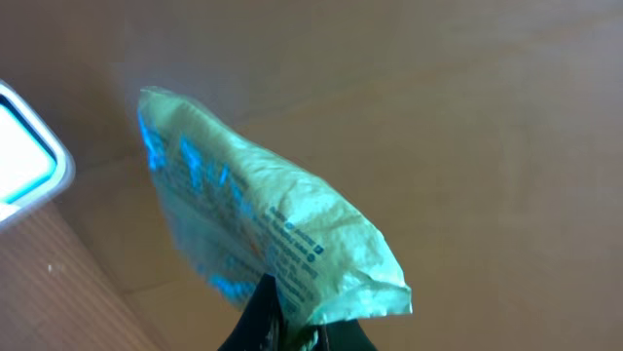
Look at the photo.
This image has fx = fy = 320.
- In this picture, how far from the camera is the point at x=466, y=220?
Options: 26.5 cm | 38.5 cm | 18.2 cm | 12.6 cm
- 26.5 cm
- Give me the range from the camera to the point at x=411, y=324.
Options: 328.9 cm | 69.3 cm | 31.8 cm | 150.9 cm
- 31.8 cm
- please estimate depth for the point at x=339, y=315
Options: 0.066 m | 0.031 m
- 0.066 m
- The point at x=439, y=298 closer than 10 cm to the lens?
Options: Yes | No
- No
